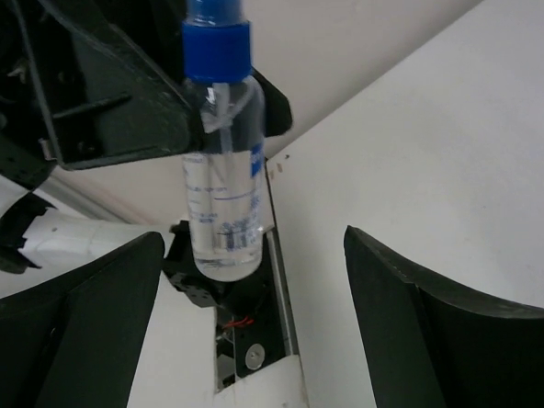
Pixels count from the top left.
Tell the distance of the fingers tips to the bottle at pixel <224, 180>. 3.2 cm
